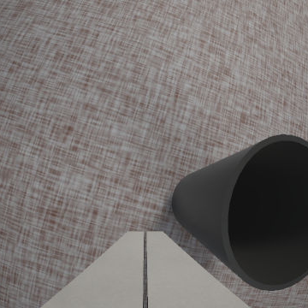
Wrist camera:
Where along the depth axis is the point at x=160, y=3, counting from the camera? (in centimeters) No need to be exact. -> ~23cm
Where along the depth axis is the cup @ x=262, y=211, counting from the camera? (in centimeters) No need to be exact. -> ~17cm
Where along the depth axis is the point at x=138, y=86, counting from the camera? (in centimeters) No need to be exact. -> ~22cm
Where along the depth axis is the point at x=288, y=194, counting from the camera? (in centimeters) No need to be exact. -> ~15cm
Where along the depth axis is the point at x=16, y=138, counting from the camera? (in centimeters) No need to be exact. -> ~19cm
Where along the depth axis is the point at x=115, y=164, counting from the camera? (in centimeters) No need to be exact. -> ~20cm
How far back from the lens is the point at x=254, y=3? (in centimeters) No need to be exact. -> ~26cm
